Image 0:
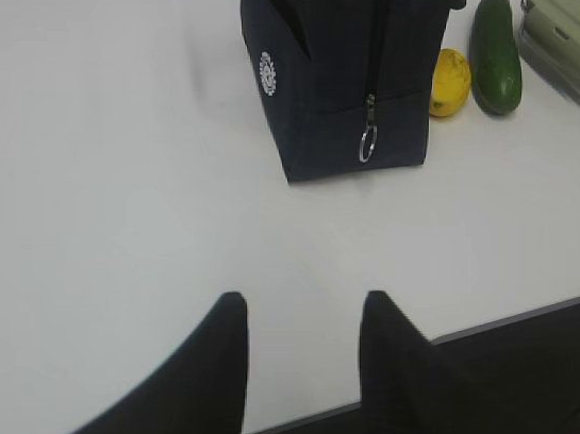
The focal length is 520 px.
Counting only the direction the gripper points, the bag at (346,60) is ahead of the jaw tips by 23.6 centimeters.
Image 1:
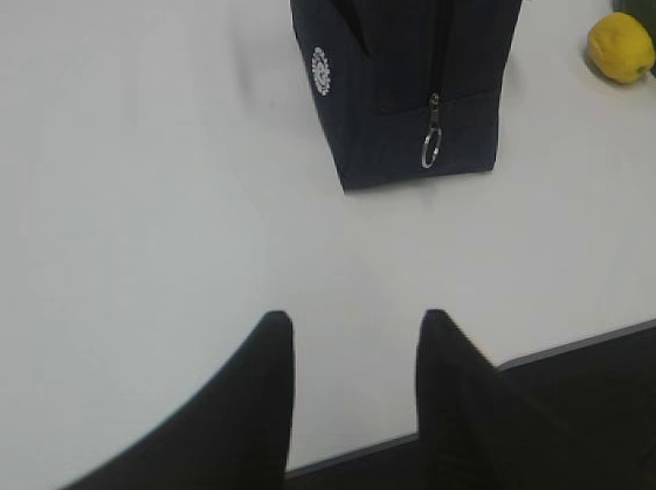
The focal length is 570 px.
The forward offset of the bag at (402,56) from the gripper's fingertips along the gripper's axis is 23.5 centimeters.
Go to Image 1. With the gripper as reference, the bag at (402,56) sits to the right.
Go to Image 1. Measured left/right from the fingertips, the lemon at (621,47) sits 22.0 centimeters to the right.
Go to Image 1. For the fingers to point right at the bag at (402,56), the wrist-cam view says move up.
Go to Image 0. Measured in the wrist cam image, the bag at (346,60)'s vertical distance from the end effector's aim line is 3.5 centimeters up.
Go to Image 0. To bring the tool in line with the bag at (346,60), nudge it right.
